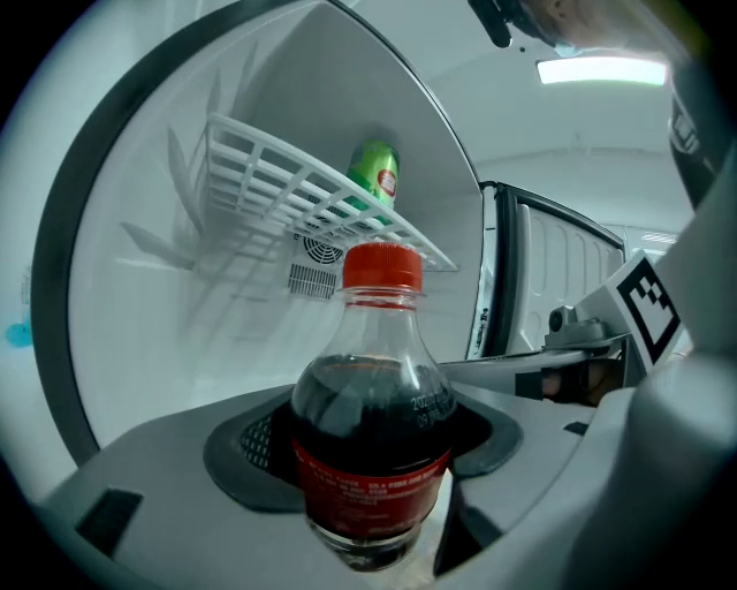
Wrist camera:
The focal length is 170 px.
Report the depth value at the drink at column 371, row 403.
0.066 metres.
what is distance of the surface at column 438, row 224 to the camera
0.322 metres.
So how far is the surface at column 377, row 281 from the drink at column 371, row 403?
0.054 metres.
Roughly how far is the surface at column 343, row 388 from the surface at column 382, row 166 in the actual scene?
0.215 metres.
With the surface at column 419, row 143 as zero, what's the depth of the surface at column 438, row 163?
0.030 metres.
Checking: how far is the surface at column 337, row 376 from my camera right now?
0.075 metres.
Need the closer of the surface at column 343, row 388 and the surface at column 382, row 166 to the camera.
The surface at column 343, row 388.
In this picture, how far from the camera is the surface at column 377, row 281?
0.080 metres.
